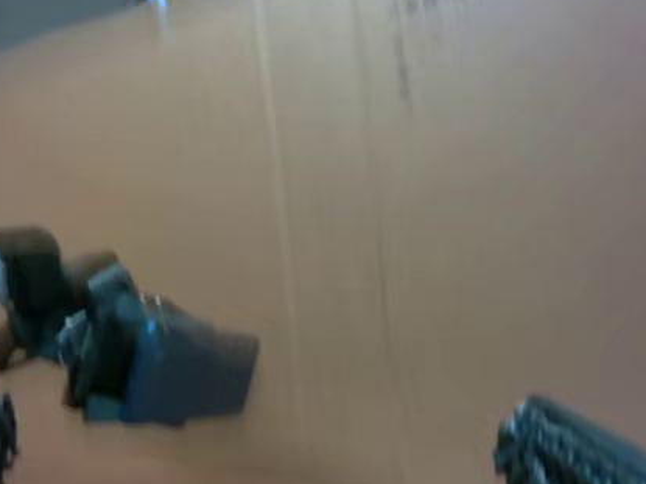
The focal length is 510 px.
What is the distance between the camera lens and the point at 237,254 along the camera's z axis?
0.74 m

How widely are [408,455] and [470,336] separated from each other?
0.17 m

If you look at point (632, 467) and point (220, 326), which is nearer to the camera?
point (632, 467)

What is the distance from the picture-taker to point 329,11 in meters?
0.68

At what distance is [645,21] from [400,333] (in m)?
0.43

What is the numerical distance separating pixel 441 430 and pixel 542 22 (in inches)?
19.53

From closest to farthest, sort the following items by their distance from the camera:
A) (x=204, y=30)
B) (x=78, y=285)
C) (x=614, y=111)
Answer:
(x=78, y=285), (x=614, y=111), (x=204, y=30)

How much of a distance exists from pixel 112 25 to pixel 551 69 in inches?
26.57

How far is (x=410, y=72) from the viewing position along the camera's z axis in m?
0.65

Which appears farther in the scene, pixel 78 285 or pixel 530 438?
pixel 78 285

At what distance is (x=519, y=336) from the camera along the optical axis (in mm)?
615

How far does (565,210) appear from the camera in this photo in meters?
0.59

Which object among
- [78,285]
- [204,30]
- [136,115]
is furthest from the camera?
[136,115]

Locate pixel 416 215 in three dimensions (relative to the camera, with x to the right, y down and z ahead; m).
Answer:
(0.115, -0.033, 0.650)

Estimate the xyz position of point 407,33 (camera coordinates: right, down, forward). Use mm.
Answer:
(104, -263, 645)

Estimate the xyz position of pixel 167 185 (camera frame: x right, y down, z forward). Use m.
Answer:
(-0.250, -0.090, 0.787)

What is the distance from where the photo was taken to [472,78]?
2.036ft

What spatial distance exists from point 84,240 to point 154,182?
18.5 cm

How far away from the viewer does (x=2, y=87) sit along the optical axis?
0.92 metres

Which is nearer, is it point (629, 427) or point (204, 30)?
point (629, 427)

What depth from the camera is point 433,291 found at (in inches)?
25.47

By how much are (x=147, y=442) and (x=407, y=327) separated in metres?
0.48

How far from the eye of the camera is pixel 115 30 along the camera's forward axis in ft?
2.68
